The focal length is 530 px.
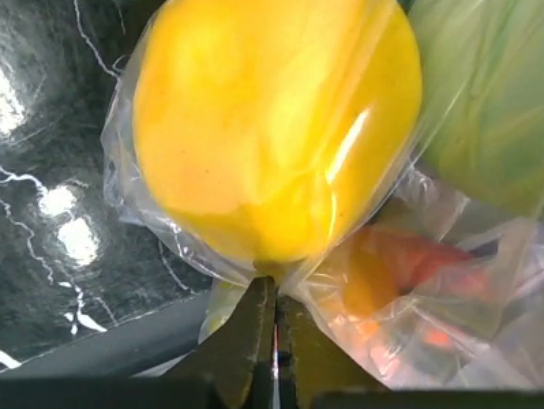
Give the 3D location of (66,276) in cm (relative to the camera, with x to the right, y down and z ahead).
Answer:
(-7.2, 2.5, 18.7)

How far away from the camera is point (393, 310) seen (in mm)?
150

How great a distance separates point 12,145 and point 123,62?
0.042m

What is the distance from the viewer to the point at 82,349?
20.2 cm

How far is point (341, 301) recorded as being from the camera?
5.72 inches

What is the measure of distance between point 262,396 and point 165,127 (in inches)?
2.62

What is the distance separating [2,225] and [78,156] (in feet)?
0.113

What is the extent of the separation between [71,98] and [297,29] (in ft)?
0.270

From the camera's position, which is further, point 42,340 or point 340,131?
point 42,340

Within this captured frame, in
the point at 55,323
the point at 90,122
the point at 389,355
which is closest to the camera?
the point at 389,355

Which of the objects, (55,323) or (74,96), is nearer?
(74,96)

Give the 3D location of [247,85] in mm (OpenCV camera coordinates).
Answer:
(-5, -25, 114)

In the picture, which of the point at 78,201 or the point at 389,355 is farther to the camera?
the point at 78,201

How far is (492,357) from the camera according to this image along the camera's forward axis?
134mm

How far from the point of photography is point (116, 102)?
15.9cm

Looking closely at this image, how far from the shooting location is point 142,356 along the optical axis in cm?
21.2

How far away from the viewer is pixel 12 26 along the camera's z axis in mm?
150

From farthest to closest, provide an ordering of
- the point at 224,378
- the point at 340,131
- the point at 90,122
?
1. the point at 90,122
2. the point at 340,131
3. the point at 224,378

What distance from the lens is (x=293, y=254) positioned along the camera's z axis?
12.3 cm

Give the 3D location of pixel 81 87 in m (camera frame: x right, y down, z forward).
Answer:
(-0.057, -0.035, 0.162)

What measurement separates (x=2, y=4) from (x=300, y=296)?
0.113 m

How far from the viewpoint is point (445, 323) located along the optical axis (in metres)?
0.144
